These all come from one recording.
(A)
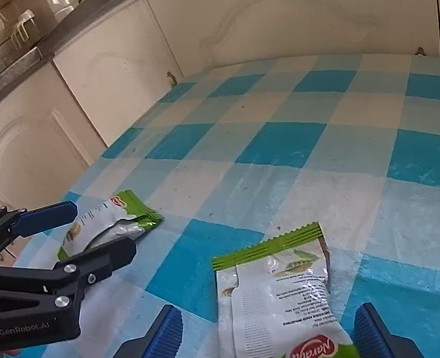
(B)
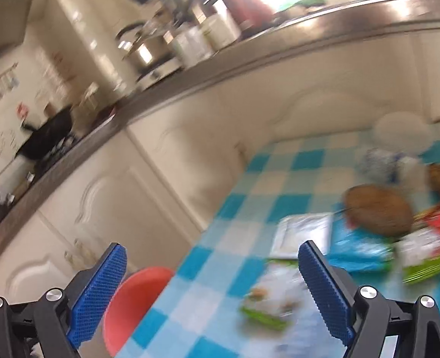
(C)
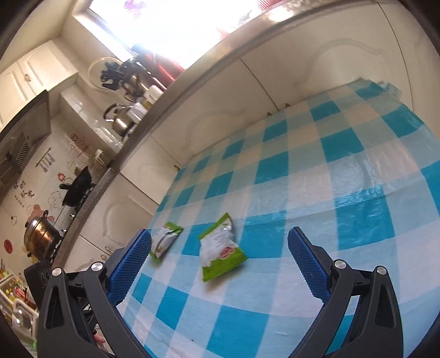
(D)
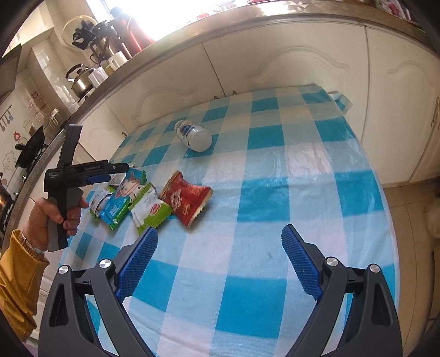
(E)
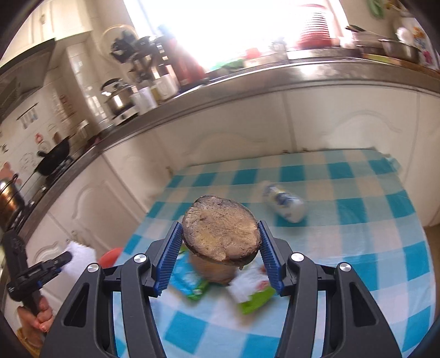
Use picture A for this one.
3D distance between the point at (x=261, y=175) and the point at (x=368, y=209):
8.0 cm
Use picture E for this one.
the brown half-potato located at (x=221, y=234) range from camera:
10.6 cm
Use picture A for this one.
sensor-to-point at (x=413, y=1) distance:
24.4 cm
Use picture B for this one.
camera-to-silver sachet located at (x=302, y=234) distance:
25.6 cm
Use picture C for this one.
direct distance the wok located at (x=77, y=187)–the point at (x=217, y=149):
87.6 cm
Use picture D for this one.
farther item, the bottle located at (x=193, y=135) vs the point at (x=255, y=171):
the bottle located at (x=193, y=135)
